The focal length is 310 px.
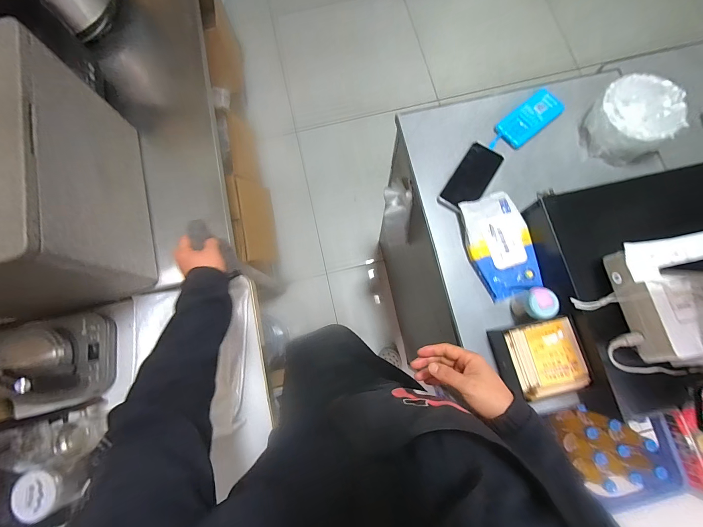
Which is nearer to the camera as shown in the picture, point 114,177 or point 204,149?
point 114,177

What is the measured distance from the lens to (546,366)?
50.1cm

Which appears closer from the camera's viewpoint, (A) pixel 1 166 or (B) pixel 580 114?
(A) pixel 1 166

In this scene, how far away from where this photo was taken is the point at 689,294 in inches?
16.02

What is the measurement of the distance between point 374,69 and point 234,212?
118.1 centimetres

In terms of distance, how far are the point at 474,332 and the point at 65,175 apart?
2.529 feet

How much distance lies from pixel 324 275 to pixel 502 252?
964 mm

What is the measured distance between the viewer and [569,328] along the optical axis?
1.687 ft

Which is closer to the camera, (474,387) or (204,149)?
(474,387)

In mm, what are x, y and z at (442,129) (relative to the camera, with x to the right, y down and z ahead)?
(191, -280, 650)

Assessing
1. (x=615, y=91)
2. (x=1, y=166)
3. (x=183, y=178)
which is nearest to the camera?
(x=1, y=166)

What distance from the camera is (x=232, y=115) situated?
3.883 ft

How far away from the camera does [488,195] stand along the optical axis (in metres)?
0.61

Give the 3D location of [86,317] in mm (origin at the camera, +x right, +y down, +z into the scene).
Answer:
(-613, 126, 719)

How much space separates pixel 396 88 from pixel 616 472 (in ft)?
5.61

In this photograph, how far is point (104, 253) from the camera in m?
0.58

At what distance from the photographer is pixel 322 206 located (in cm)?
158.3

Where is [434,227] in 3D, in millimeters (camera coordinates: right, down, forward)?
(162, -70, 609)

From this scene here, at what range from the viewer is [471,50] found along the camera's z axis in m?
1.50

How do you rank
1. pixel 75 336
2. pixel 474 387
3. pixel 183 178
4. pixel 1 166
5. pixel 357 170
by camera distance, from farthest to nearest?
pixel 357 170 → pixel 183 178 → pixel 75 336 → pixel 1 166 → pixel 474 387

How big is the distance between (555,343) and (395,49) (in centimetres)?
169.5

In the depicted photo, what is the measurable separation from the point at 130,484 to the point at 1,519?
1.985ft

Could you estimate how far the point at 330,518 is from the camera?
0.20 metres
